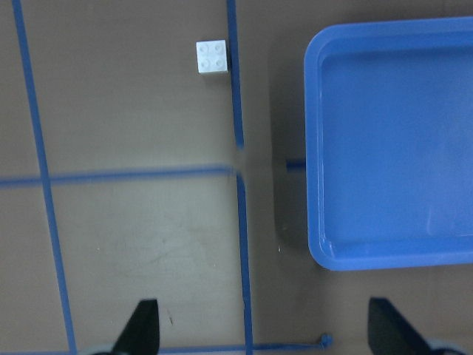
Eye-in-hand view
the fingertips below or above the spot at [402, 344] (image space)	Above.
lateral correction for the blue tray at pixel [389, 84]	Right.
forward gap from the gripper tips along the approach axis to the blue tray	25.3 centimeters.
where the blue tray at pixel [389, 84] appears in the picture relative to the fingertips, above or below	Above.
